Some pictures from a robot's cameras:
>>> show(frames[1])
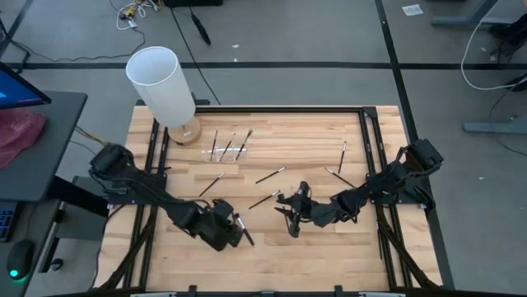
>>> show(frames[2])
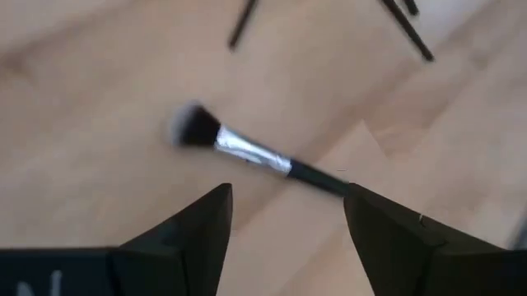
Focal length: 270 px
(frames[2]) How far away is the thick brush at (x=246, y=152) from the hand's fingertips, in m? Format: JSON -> {"result_m": 0.055}
